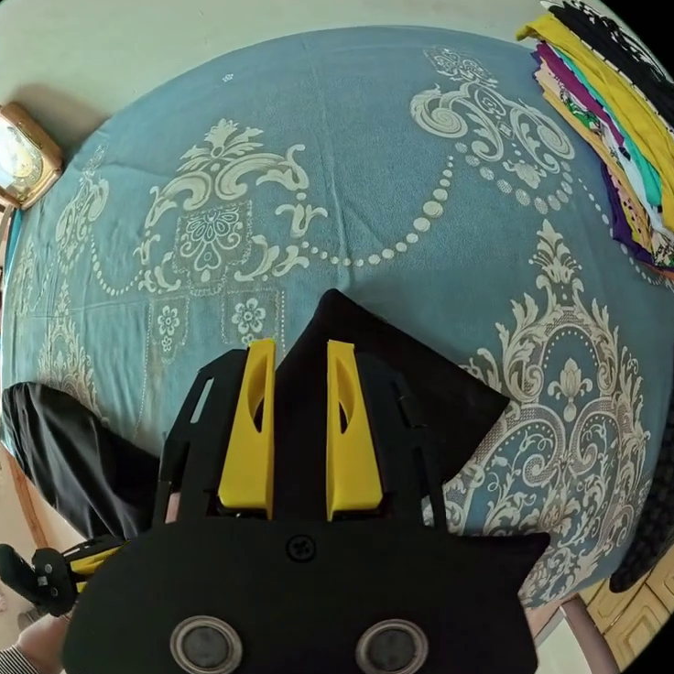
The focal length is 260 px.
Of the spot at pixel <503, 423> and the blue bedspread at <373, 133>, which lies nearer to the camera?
spot at pixel <503, 423>
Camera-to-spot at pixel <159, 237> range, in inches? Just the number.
12.9
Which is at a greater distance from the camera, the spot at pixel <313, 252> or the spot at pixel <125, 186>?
spot at pixel <125, 186>
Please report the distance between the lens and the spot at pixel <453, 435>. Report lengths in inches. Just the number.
9.4
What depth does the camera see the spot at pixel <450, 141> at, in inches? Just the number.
11.0
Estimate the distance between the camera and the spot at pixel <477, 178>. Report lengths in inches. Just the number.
10.7
